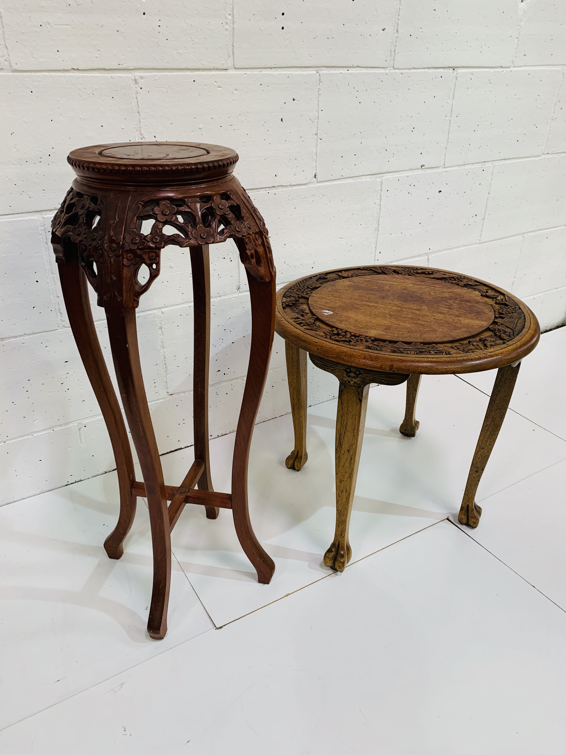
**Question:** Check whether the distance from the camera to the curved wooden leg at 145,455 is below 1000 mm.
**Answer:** No.

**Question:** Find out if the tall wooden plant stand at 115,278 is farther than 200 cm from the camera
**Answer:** No.

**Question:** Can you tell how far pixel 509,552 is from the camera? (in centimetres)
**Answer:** 184.7

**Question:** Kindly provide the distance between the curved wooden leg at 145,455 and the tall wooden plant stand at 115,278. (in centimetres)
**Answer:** 36.1

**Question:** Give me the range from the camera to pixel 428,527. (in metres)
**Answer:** 1.917

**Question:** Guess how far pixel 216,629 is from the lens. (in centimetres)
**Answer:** 164.8

